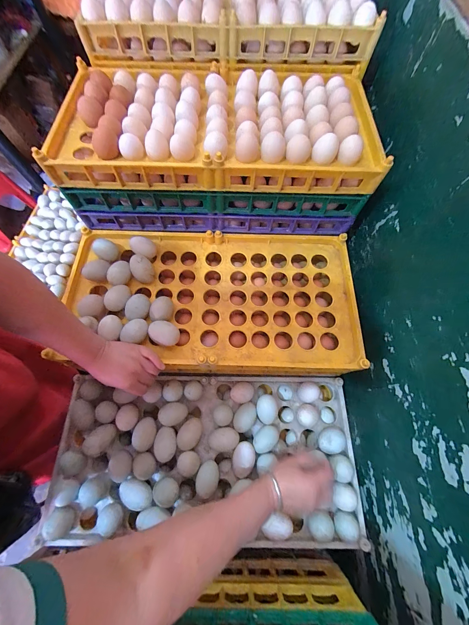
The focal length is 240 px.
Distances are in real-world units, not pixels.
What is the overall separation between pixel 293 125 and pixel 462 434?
532 millimetres

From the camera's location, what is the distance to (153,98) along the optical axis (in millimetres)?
444

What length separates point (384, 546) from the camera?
0.42 metres

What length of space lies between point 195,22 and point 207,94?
10.5 centimetres

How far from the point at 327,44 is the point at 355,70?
7.6cm

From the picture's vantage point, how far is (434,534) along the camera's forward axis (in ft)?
1.07

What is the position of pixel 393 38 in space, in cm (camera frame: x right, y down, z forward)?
(30.8, -53.3, 45.4)

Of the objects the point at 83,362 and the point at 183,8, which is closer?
the point at 83,362

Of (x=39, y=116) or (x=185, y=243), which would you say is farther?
(x=39, y=116)

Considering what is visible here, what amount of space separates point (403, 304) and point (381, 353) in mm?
102

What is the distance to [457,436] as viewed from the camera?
30.3 centimetres

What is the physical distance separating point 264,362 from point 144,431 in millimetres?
285

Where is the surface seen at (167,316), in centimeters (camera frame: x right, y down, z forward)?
(-13.4, 0.8, 46.4)

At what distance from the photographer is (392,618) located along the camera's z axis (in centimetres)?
38.4

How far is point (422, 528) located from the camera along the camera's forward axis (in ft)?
1.13

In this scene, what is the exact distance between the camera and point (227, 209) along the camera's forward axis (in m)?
0.48

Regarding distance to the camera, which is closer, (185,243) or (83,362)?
(83,362)

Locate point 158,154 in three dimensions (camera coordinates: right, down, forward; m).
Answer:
(-0.138, -0.284, 0.414)

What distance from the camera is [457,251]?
0.32 metres

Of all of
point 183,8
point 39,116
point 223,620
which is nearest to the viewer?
point 223,620

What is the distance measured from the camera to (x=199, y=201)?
465 millimetres

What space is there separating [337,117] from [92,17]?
0.49 metres

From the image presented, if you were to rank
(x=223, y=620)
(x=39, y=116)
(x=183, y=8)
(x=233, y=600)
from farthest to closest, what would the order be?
(x=39, y=116) > (x=183, y=8) > (x=233, y=600) > (x=223, y=620)
